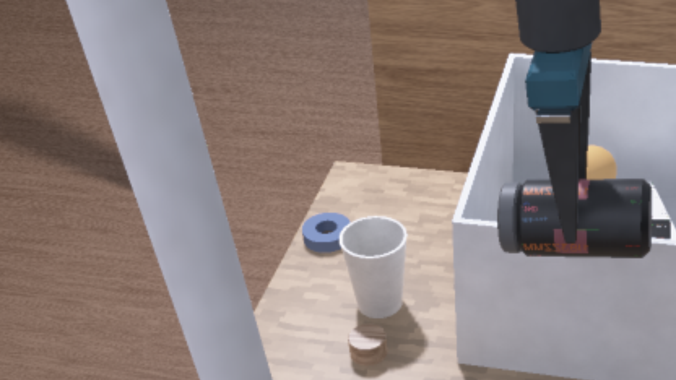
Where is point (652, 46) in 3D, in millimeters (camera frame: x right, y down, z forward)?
(532, -245, 1567)

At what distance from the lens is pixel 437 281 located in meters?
1.28

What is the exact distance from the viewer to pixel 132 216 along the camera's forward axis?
2.73 metres

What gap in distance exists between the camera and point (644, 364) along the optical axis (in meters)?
1.06

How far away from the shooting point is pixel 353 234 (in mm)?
1224

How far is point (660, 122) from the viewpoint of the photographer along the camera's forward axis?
130.8cm

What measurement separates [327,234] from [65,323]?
4.071 feet

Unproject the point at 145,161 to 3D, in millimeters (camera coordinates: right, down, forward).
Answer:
(-124, -18, 635)

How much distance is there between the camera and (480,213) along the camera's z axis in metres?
1.16

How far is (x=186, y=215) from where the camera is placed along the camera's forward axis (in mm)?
662

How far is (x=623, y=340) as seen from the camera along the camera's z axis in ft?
3.44

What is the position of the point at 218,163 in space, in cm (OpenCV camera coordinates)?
(-35.6, -7.8, 291.8)

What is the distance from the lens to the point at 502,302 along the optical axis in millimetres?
1069
